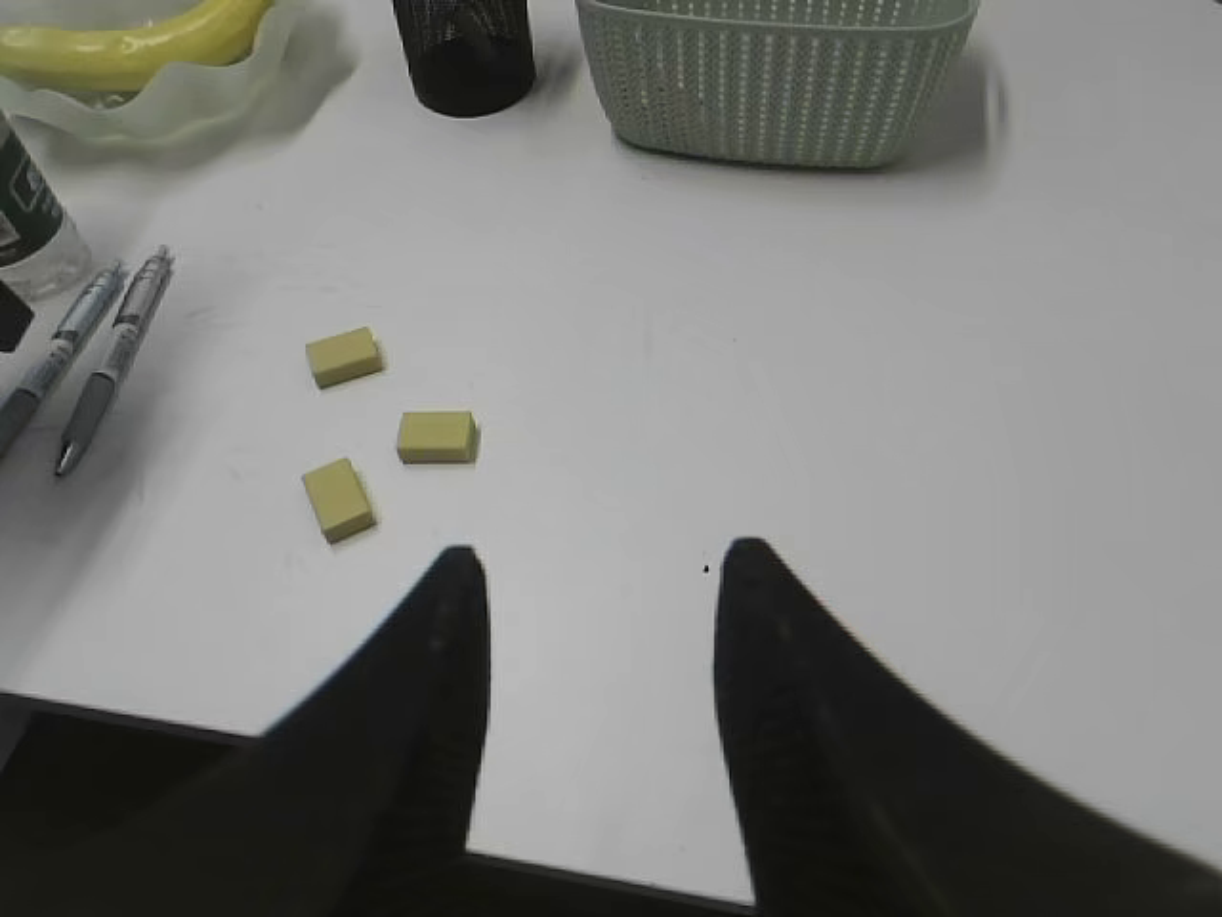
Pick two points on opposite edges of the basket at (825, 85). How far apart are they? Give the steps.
Actual size ≈ 17.2 cm
Edges: (596, 84), (940, 84)
Apparent size = 940 − 596 = 344 px
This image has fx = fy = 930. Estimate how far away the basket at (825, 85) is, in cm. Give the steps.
Distance from the camera = focal length × actual size ÷ apparent size = 930 × 17.2 ÷ 344 = 46.5 cm
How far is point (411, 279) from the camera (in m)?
0.47
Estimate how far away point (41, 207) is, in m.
0.46
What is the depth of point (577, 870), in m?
0.30
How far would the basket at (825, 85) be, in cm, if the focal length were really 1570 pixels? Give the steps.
Distance from the camera = focal length × actual size ÷ apparent size = 1570 × 17.2 ÷ 344 = 78.5 cm
